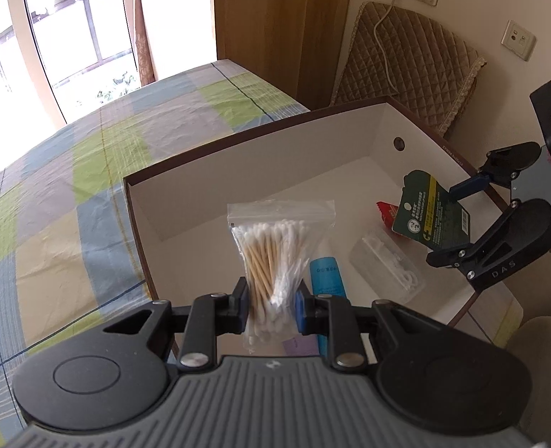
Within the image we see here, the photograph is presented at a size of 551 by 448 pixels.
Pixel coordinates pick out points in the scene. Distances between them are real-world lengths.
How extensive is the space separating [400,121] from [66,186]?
0.528m

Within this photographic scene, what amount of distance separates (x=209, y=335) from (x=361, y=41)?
896 millimetres

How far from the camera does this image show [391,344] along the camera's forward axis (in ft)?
0.214

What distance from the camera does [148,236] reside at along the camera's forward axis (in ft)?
0.725

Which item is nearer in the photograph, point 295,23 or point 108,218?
point 108,218

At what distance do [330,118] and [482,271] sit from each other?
0.227m

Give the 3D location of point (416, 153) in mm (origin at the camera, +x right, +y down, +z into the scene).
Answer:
(190, -94, 312)

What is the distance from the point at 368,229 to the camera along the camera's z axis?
327mm

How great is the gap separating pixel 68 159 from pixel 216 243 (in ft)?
1.176

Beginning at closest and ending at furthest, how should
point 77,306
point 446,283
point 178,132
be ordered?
point 77,306
point 446,283
point 178,132

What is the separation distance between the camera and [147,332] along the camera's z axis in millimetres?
67

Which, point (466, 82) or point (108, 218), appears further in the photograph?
point (466, 82)

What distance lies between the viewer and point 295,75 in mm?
794

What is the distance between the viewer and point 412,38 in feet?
1.757

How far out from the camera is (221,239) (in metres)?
0.309

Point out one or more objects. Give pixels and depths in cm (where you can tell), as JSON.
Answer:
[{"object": "cotton-swab bag", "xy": [275, 256]}, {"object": "open box", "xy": [243, 142], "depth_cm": 25.3}]

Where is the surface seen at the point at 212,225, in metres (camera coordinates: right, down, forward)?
(-0.077, 0.002, 0.318)

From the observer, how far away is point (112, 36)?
1.882m
